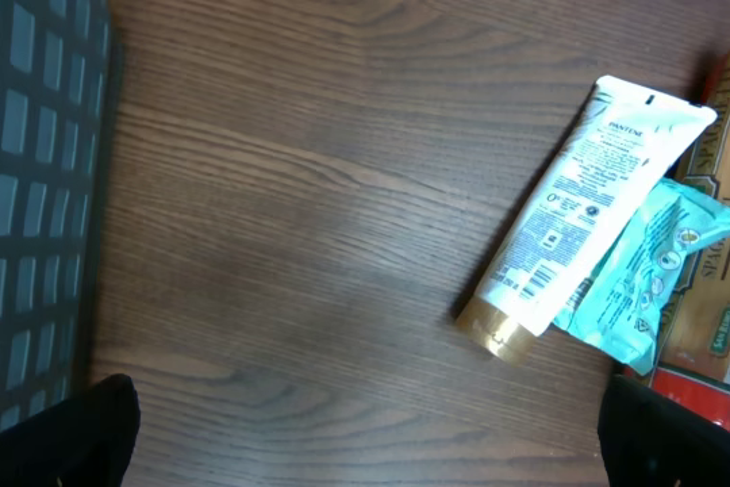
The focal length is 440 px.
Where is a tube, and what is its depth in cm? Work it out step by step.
Pixel: (640, 126)
Edge pixels: (469, 334), (662, 92)
Span in pixels = √((662 − 469)² + (334 − 92)²) = 310 px
True span ≈ 20.9 cm
Distance from the camera = focal length × true span / span in pixels = 440 × 20.9 / 310 = 29.7 cm
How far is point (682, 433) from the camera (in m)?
0.07
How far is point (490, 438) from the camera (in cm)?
31.5
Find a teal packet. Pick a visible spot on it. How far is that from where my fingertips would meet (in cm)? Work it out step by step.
Where the fingertips would meet: pixel (356, 400), depth ≈ 9.5 cm
Teal packet: pixel (682, 221), depth ≈ 27.8 cm
Ahead = object depth − fingertip depth = 27.8 − 9.5 = 18.3 cm
Right of the fingertips ≈ 20.6 cm
Down from the fingertips ≈ -4.9 cm
Straight-line distance = √(ahead² + right² + down²) = √(18.3² + 20.6² + (-4.9)²) = 28.0 cm
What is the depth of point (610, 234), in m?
0.27
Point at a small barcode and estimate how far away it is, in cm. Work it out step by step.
Pixel: (544, 275)
Edge pixels: (525, 299), (548, 268)
Span in pixels = √((548 − 525)² + (299 − 268)²) = 39 px
True span ≈ 2.4 cm
Distance from the camera = focal length × true span / span in pixels = 440 × 2.4 / 39 = 27.1 cm
